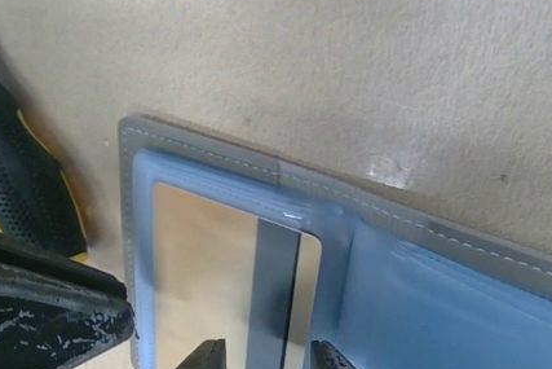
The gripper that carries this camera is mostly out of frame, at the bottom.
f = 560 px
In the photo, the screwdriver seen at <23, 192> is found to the left of the gripper.
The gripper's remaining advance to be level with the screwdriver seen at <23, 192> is 64 mm.
